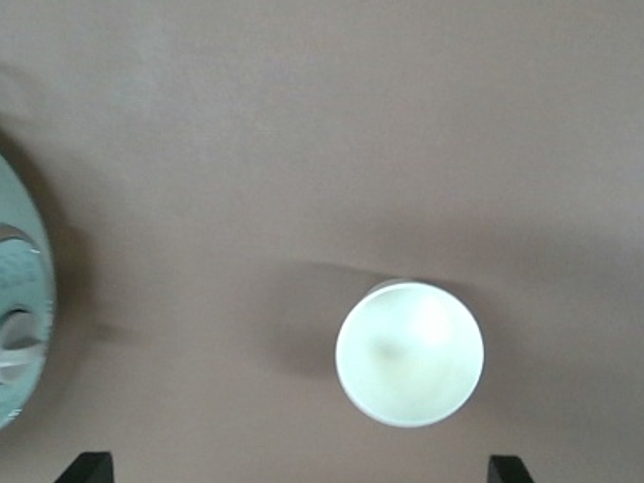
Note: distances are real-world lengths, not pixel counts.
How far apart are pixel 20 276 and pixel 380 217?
0.694ft

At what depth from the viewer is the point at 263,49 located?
1.305ft

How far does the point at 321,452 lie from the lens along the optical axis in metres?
0.424

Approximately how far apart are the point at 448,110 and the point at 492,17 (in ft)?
0.204

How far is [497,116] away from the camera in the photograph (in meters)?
0.394

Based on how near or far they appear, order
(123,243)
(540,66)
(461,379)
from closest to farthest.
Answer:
(461,379) < (540,66) < (123,243)

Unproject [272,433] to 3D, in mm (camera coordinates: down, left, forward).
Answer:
(129, 33, 424)

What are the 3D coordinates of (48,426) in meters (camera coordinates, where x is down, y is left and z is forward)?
(0.126, 0.186, 0.432)

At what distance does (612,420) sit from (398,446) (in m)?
0.143

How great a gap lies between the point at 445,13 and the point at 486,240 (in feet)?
0.471

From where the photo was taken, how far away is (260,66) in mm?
399

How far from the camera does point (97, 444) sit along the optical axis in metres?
0.432

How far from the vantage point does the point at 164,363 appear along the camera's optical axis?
16.66 inches

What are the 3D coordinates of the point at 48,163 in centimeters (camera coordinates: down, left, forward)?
(-5.0, 17.6, 41.3)

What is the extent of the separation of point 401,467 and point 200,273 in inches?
7.35

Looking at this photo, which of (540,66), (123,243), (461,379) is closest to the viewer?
(461,379)

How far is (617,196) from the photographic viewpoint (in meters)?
0.395

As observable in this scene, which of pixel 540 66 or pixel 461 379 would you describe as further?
pixel 540 66

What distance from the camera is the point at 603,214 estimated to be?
39.7 cm

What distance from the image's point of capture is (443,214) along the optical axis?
0.402 metres

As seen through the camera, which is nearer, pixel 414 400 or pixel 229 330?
pixel 414 400

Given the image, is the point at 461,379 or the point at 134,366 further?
the point at 134,366

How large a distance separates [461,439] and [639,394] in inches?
4.75
